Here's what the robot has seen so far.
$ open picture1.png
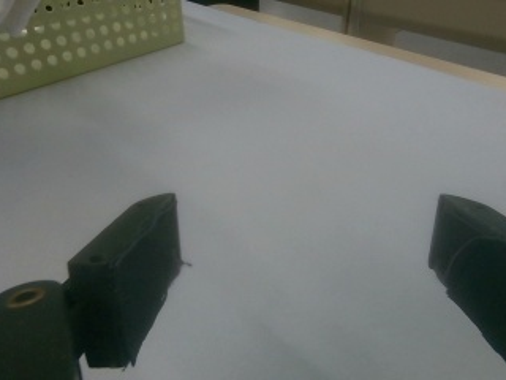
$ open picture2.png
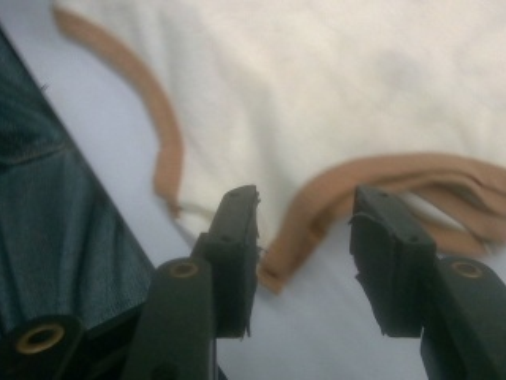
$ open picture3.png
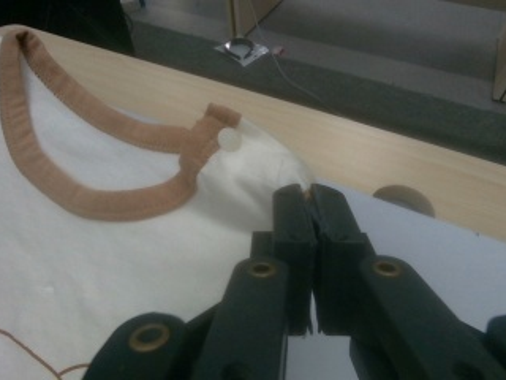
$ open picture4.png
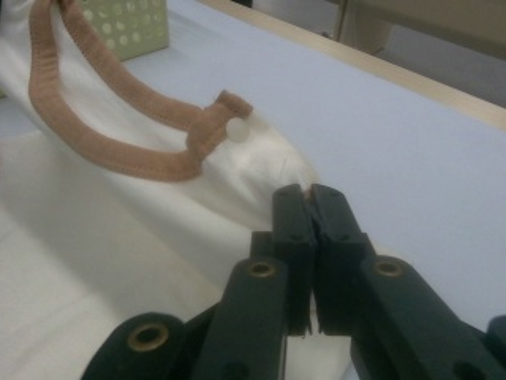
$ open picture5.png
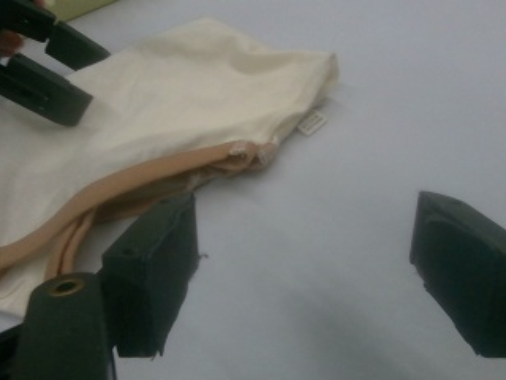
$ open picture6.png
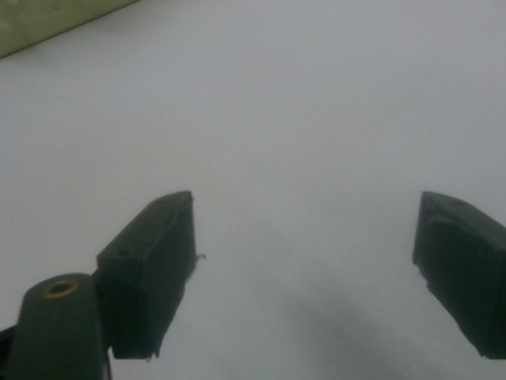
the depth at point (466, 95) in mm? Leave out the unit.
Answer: 209
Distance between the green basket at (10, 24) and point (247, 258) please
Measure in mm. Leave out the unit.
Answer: 309
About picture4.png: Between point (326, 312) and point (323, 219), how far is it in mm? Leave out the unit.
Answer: 22
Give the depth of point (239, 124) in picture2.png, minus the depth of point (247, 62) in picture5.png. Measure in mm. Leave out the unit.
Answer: -60
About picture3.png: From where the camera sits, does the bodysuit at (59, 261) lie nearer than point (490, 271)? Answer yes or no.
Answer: yes
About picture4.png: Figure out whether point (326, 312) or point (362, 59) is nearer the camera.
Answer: point (326, 312)
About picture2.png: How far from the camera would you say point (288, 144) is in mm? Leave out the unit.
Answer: 157
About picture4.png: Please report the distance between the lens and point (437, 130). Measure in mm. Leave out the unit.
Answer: 316
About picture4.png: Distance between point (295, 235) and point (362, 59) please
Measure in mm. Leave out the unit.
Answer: 461
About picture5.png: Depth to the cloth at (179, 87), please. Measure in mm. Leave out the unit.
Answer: 224
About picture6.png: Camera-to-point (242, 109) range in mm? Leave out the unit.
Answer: 226
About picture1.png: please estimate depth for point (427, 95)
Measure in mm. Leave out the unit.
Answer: 330
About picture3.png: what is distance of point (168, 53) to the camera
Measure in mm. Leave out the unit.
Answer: 1677
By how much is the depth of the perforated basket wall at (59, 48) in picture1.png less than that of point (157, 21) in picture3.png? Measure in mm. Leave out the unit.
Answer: 1535
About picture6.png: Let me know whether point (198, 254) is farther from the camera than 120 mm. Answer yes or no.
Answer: yes
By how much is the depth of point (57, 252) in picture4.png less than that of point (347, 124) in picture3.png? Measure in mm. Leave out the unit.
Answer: 119
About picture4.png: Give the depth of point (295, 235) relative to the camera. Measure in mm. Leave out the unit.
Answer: 76
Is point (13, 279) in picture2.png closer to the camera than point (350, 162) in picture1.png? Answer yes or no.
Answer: yes
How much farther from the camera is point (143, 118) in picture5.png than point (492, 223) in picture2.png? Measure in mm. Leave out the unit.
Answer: 67
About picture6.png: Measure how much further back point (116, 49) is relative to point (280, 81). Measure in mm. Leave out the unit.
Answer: 61
